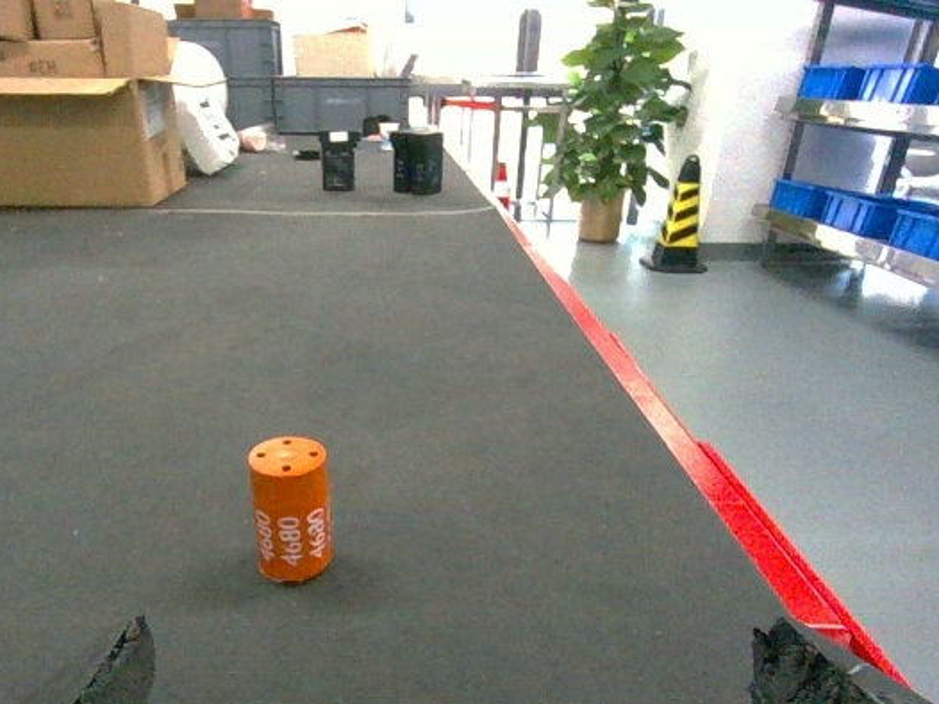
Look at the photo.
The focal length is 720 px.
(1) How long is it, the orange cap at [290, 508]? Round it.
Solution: 3 inches.
